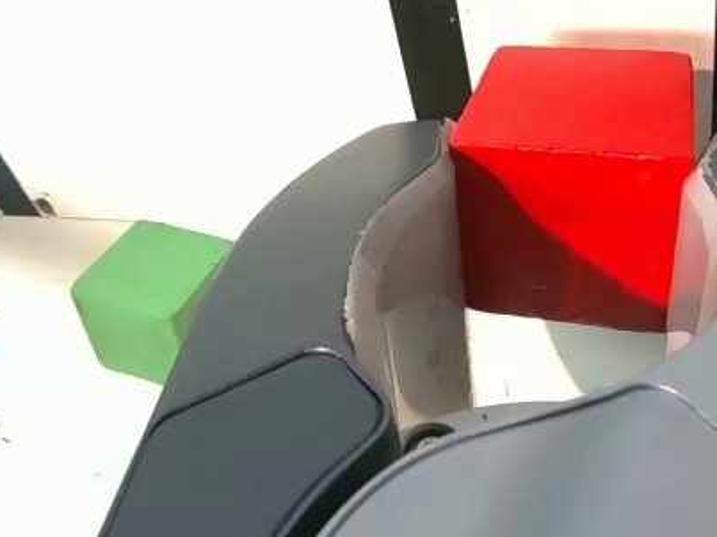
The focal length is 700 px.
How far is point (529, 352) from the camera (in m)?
0.241
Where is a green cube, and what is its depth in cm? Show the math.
Position in the image: (137, 296)
Endpoints: (103, 363), (171, 226)
Size in pixels = √((171 − 103)² + (363 − 226)²) = 153 px
Physical size ≈ 5.4 cm
Distance from the camera = focal length × physical size ÷ size in pixels = 700 × 5.4 ÷ 153 = 24.7 cm
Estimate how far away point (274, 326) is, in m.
0.079
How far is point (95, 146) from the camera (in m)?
0.242
